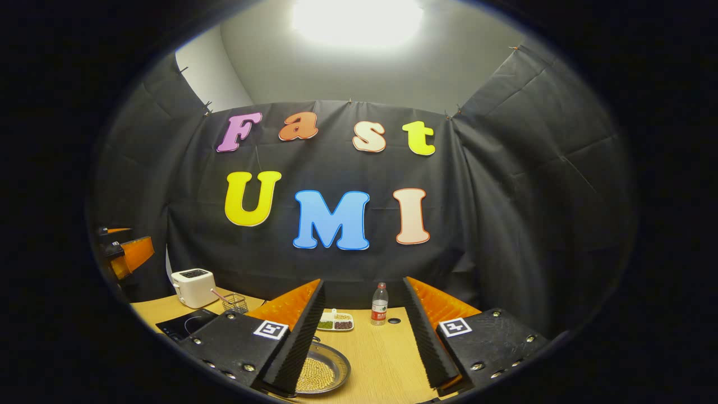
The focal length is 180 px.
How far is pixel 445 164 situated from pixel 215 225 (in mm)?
1320

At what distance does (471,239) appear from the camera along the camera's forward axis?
72.6 cm

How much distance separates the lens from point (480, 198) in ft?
2.325

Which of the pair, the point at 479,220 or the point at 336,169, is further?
the point at 336,169

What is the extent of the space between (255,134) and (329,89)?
182.4cm

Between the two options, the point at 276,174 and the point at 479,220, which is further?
the point at 276,174

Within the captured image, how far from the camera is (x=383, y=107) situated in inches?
40.14

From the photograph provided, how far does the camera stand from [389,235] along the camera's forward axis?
816mm

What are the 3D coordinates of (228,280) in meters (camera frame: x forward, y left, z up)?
(0.678, 0.690, -0.439)

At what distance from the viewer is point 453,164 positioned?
89.7 cm

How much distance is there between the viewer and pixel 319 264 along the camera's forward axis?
764 mm

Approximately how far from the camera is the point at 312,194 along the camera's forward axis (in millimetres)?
822

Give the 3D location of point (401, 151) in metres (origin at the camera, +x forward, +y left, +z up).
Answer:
(0.928, -0.224, 0.339)

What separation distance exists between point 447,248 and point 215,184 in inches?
51.08

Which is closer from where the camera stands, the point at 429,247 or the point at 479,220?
the point at 479,220

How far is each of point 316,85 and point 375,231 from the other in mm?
2400

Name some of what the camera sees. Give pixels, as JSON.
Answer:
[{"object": "metal pot", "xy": [322, 371]}]

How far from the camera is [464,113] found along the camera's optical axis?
84.0cm
